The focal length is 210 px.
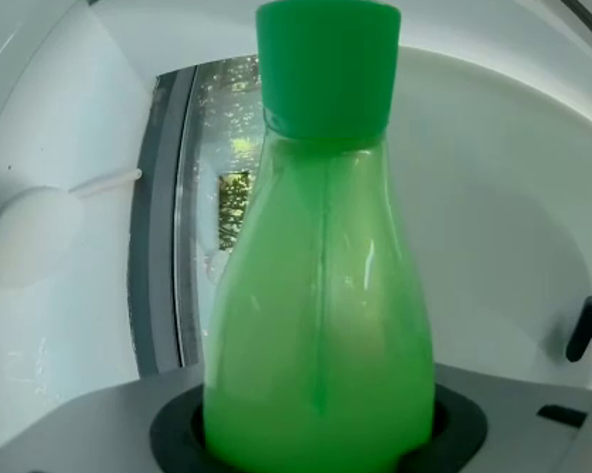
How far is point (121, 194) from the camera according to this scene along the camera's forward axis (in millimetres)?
276

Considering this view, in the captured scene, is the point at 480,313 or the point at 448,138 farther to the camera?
the point at 448,138

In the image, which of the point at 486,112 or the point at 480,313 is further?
the point at 486,112

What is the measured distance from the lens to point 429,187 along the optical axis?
240 mm

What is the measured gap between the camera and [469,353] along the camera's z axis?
0.186 metres

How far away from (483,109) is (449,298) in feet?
1.138

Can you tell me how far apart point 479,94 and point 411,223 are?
332 millimetres

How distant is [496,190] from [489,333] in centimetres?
20.4

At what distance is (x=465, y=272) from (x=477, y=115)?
11.14 inches

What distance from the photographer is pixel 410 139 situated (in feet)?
0.849

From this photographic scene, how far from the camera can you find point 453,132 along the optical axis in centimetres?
26.0

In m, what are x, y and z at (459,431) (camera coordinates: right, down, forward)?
(0.038, 0.046, 0.030)

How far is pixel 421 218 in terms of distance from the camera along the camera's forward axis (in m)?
0.231

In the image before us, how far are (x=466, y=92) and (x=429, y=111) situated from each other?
0.402ft

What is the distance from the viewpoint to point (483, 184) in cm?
23.7

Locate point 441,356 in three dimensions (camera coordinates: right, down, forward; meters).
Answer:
(0.164, 0.137, 0.190)

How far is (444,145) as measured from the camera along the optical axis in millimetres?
255

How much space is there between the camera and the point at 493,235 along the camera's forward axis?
0.718 feet

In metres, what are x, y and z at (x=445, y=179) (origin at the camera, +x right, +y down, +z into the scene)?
(0.196, -0.080, 0.242)

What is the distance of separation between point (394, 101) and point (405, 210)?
18.1 cm

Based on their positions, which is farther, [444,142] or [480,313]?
[444,142]
